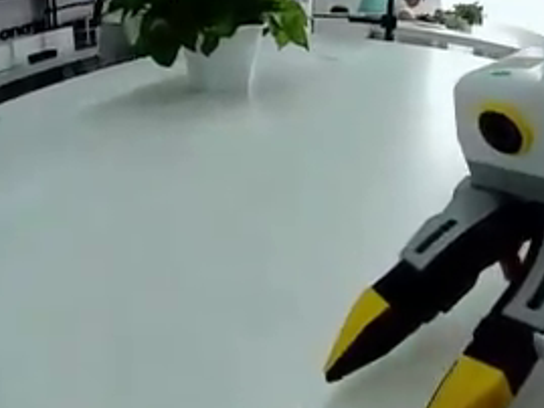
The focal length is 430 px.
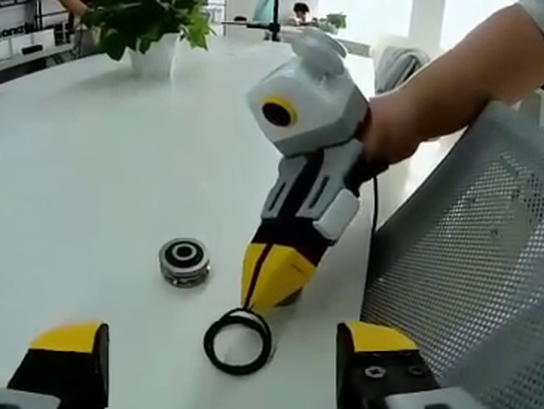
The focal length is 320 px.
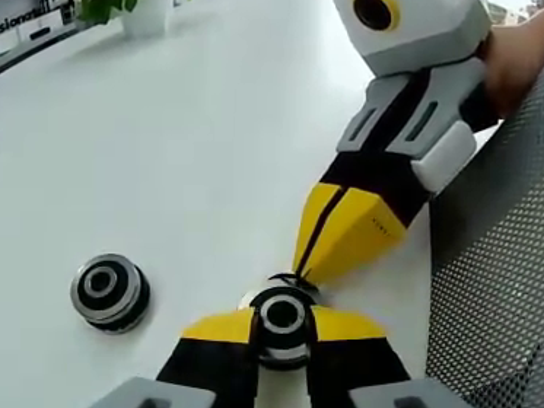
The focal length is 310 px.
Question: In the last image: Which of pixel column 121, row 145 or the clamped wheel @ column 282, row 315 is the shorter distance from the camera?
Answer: The clamped wheel @ column 282, row 315

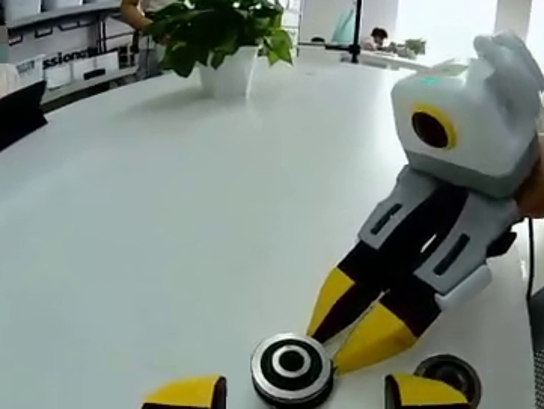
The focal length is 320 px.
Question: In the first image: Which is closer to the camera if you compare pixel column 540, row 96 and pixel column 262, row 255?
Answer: Pixel column 540, row 96

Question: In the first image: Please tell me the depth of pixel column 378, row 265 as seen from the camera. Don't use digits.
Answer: Thirty centimetres

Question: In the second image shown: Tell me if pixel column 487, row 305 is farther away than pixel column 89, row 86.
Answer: No

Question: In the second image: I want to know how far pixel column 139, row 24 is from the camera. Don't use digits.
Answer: Sixty-six centimetres

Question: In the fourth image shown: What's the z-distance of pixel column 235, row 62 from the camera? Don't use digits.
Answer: Seventy-one centimetres

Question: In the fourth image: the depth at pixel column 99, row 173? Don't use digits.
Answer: Thirty-nine centimetres

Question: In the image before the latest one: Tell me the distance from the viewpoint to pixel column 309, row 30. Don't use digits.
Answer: Fifty-six centimetres

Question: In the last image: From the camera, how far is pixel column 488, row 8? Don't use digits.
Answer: Three hundred fifty-three centimetres

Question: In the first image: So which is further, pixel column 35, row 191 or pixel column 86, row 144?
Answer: Pixel column 86, row 144

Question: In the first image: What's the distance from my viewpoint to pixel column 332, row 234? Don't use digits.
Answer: Thirty-four centimetres

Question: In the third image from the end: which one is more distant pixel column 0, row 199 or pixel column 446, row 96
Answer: Pixel column 0, row 199

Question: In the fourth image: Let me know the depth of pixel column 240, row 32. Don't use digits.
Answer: Sixty-four centimetres

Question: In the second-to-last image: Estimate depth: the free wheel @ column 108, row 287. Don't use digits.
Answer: Fourteen centimetres

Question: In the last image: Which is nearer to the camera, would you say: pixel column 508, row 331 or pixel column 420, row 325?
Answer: Pixel column 420, row 325

